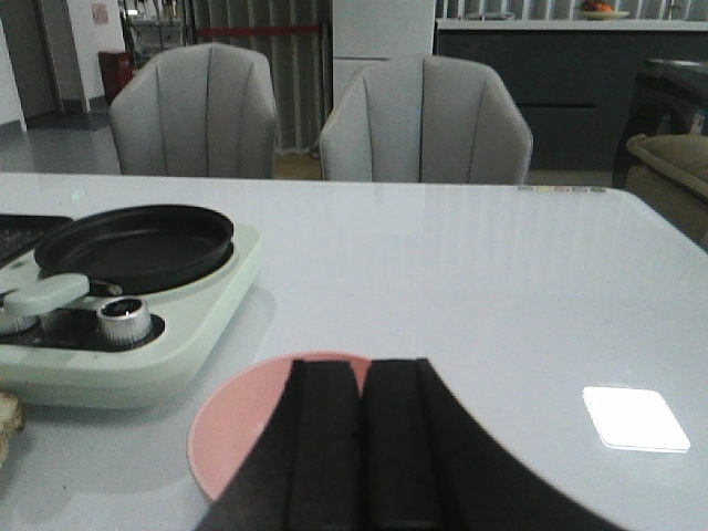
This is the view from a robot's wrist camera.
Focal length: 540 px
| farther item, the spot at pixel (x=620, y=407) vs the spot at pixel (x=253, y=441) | the spot at pixel (x=620, y=407) |
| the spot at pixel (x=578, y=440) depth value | 37.0 cm |
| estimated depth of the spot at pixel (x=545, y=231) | 71.6 cm |
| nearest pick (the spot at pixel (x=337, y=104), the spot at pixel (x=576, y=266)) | the spot at pixel (x=576, y=266) |
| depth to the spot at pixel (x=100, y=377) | 34.8 cm |
